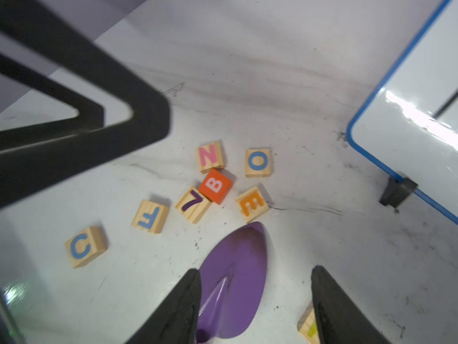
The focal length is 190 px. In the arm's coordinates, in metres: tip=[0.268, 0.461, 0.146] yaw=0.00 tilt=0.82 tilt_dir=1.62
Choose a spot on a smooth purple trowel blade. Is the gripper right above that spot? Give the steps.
Smooth purple trowel blade: pixel (237, 253)
Where the gripper would land: (260, 262)
Error right in the picture: about -0.024 m
Error up in the picture: about 0.007 m
Picture right, in the arm's axes = (cos(yaw), sin(yaw)) = (cos(0.00), sin(0.00)) = (1.000, 0.000)
Picture up, in the arm's axes = (-sin(yaw), cos(yaw)) = (0.000, 1.000)
Move = error right * picture right + error up * picture up = -0.024 * (1.000, 0.000) + 0.007 * (0.000, 1.000) = (-0.024, 0.007) m
Goal = tip + move = (0.268, 0.461) + (-0.024, 0.007) = (0.244, 0.468) m
Distance to move = sqrt((-0.024)^2 + 0.007^2) = 0.025 m
Lined up (within 0.02 m)? 0.025 >= 0.02, so no
